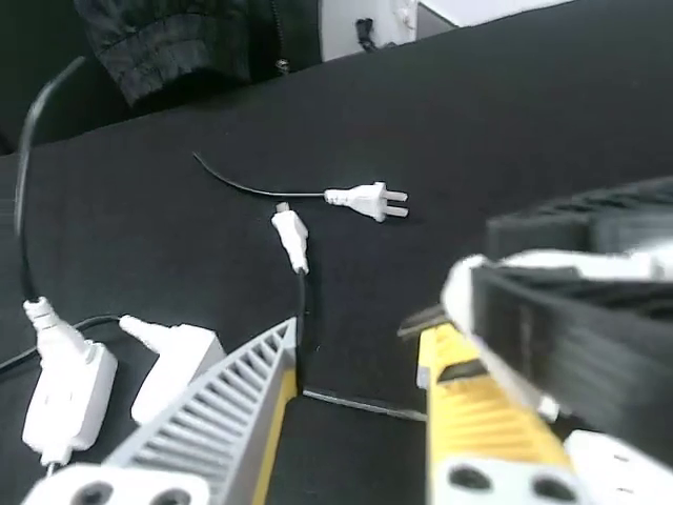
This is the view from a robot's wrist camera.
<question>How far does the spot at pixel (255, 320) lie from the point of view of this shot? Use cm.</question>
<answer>28.6 cm</answer>
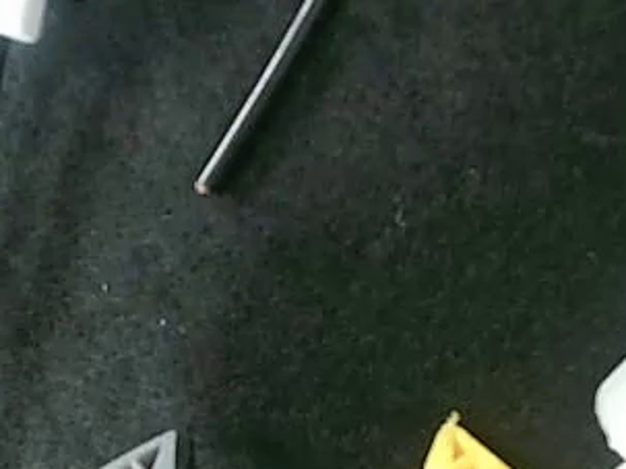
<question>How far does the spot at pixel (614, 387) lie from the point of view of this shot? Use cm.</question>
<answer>12.0 cm</answer>
